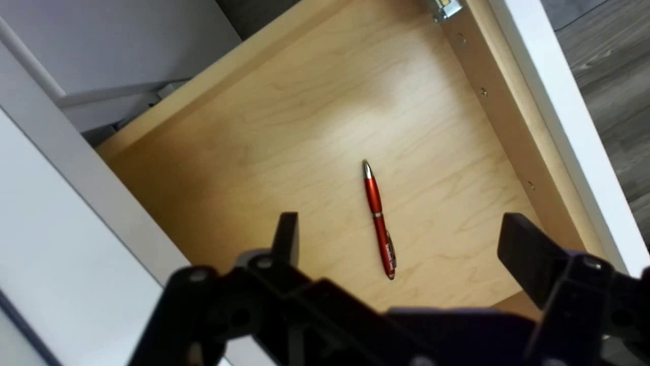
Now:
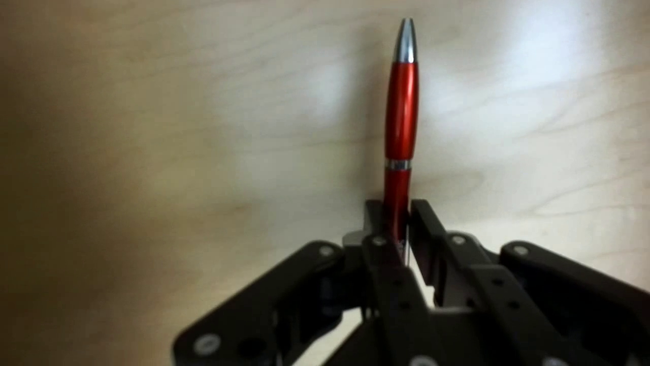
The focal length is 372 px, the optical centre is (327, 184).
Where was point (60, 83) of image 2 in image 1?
[237, 241]
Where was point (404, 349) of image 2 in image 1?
on the gripper
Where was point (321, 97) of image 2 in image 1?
[346, 215]
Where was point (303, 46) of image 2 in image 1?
[333, 198]
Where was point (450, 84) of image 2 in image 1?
[396, 194]
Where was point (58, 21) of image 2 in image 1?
[234, 218]
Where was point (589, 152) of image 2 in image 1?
[465, 202]
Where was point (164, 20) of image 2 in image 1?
[275, 205]
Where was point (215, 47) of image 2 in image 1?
[297, 209]
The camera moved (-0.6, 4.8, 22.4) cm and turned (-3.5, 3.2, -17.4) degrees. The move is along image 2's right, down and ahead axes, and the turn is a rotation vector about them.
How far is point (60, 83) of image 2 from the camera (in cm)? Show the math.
Match in image 1: (237, 241)
Lens distortion: small
Without the rotation = (237, 241) rotated by (3.5, -3.2, 17.4) degrees = (206, 186)
Parallax in x = 206 - 60 = 146 px
Pixels from centre = 206 - 327 = -121 px
Depth = (focal length * move right - pixels from centre * move ahead) / parallax = (372 * (-0.6) - (-121) * 22.4) / 146 = (-223.2 - (-2710.4)) / 146 = 2487.2 / 146 = 17.0 cm
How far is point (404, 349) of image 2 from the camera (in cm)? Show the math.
Match in image 1: it moves with the camera, so can't triangulate
Depth ~ 7.2 cm
